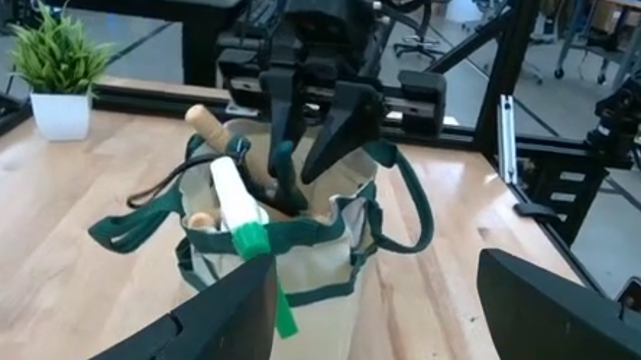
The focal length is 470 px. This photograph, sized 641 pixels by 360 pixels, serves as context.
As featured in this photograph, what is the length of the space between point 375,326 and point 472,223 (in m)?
0.243

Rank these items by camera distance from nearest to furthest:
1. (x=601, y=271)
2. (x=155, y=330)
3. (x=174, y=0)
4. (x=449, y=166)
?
1. (x=155, y=330)
2. (x=449, y=166)
3. (x=174, y=0)
4. (x=601, y=271)

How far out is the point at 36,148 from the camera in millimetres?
623

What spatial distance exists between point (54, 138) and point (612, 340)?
71.1 cm

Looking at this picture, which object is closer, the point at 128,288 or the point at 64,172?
the point at 128,288

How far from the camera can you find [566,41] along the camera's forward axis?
5.032 metres

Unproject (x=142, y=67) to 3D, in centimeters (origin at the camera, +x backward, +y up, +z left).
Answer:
(-356.7, 85.1, 134.2)

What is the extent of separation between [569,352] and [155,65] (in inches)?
153.48

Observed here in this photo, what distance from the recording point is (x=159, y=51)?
3.972 m

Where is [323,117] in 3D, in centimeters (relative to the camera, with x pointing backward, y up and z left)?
(-38.2, 5.0, -0.3)

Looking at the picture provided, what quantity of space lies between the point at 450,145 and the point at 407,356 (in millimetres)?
501

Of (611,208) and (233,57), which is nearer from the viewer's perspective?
(233,57)

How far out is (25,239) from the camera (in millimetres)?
456

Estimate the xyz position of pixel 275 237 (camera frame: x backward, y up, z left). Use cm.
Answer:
(-26.2, -3.2, 2.5)

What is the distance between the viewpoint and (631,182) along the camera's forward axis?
116.96 inches

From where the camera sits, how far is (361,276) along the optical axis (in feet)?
0.997

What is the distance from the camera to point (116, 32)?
366.4 cm

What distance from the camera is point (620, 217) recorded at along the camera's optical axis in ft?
8.262

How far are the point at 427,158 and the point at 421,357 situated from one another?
0.430 m

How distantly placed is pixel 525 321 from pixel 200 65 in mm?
1110

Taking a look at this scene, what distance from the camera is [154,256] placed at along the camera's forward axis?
1.504 feet

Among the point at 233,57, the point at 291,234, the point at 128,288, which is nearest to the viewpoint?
the point at 291,234

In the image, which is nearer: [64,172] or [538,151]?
[64,172]
